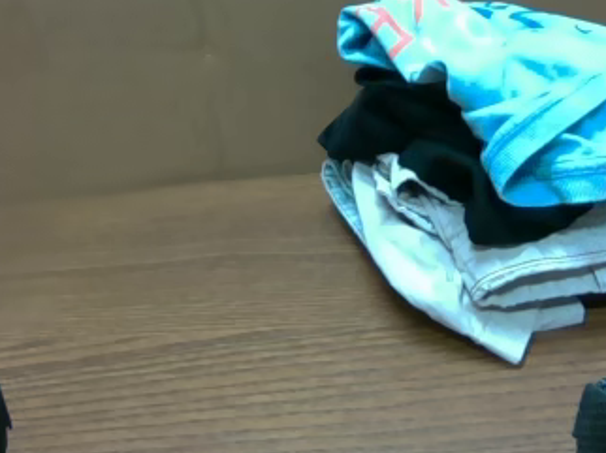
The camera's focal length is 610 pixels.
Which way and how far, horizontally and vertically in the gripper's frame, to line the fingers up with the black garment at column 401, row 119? right 3.0 inches, down 2.6 inches
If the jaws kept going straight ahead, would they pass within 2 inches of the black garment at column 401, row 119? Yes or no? no
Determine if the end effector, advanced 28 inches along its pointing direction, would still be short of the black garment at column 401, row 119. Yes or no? no
